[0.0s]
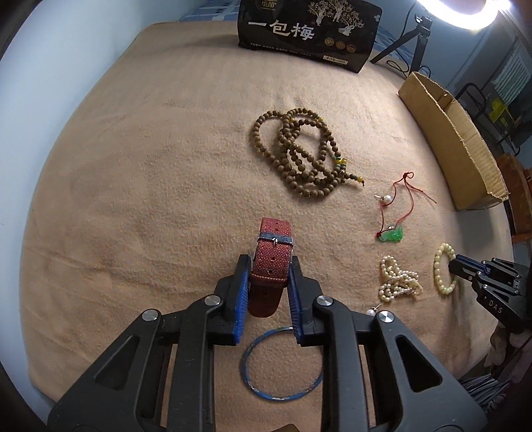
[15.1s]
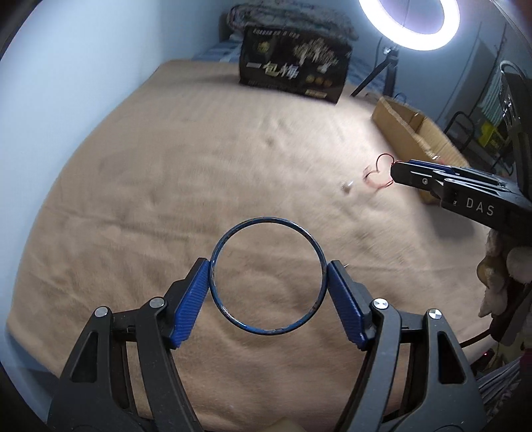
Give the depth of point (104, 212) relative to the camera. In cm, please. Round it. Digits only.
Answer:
18
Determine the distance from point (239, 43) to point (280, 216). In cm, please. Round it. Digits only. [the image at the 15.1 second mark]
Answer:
111
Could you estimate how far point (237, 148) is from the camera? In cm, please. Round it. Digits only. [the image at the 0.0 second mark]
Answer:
19
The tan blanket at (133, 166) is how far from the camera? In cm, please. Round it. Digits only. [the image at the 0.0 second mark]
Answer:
17
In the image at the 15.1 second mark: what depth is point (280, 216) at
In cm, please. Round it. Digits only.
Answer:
21
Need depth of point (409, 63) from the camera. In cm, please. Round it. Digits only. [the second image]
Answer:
112
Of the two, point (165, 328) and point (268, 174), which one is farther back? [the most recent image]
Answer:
point (268, 174)
